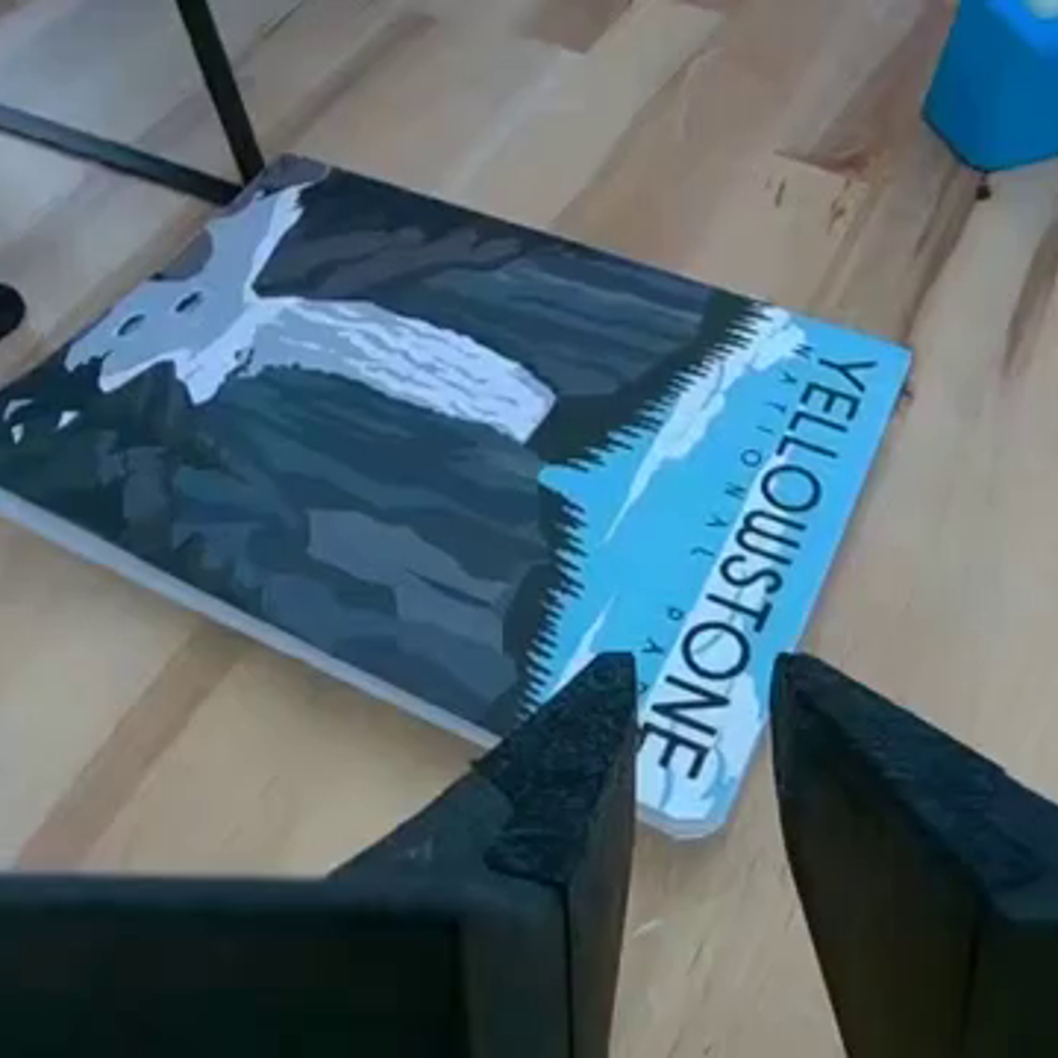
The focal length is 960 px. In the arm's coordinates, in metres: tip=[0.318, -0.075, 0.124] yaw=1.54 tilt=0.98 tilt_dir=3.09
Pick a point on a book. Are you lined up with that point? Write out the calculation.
Book: pixel (471, 454)
Spot straight below the gripper: (626, 950)
Offset right in the image ≈ -0.039 m
Offset up in the image ≈ 0.113 m
Image right, in the arm's axes = (cos(yaw), sin(yaw)) = (cos(1.54), sin(1.54)) = (0.031, 1.000)
Image up, in the arm's axes = (-sin(yaw), cos(yaw)) = (-1.000, 0.031)
Move = offset right × image right + offset up × image up = -0.039 × (0.031, 1.000) + 0.113 × (-1.000, 0.031) = (-0.114, -0.035) m
Goal = tip + move = (0.318, -0.075) + (-0.114, -0.035) = (0.204, -0.110) m
Length of the move = √((-0.114)² + (-0.035)²) = 0.119 m
Lined up (within 0.02 m)? 0.119 ≥ 0.02, so no
